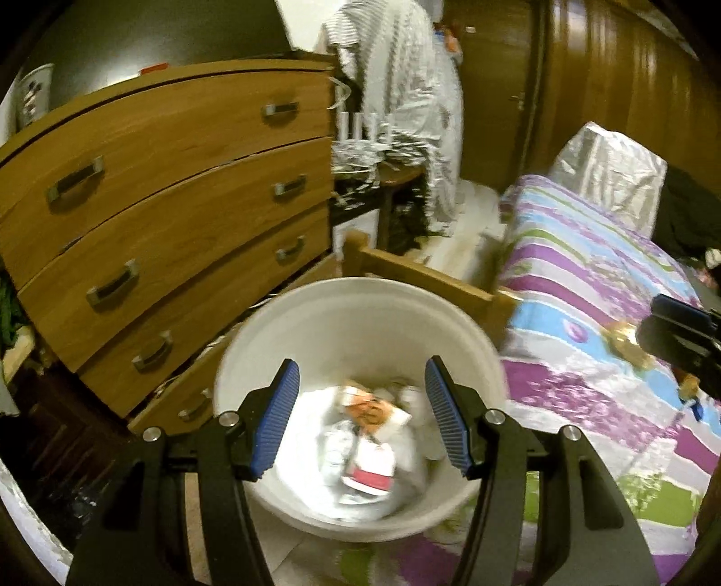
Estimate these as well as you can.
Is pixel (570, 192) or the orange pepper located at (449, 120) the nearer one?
not in frame

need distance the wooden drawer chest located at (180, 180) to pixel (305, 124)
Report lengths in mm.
~328mm

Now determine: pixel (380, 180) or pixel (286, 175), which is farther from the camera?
pixel (380, 180)

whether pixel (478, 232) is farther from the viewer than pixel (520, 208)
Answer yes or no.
yes

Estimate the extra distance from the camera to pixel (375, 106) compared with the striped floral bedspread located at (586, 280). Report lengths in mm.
~632mm

